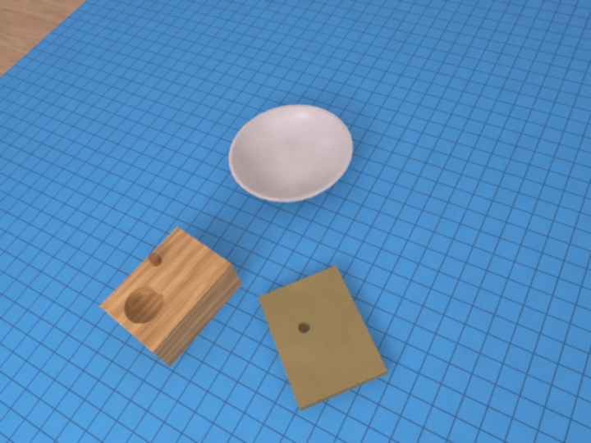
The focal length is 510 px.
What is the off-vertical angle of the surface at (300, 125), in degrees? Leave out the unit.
51
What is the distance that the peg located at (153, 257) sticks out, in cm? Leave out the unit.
0.8
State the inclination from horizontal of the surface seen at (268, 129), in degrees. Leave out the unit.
43
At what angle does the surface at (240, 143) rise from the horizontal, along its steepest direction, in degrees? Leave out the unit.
57
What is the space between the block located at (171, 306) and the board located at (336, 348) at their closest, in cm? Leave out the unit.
2.4
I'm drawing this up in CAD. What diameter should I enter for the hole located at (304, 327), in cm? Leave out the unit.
1.0
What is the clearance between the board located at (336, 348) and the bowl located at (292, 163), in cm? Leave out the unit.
6.7
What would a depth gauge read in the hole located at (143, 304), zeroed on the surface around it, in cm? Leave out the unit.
1.4
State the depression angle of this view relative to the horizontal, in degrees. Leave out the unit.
57
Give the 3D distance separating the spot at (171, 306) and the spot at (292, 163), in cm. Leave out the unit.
19.1
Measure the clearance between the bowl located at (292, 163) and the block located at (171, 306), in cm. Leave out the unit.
6.8
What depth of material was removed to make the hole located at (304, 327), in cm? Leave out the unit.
0.6
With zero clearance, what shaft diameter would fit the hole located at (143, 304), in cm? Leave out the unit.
3.3
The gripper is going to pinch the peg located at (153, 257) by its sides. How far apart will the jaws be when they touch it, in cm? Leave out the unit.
0.9
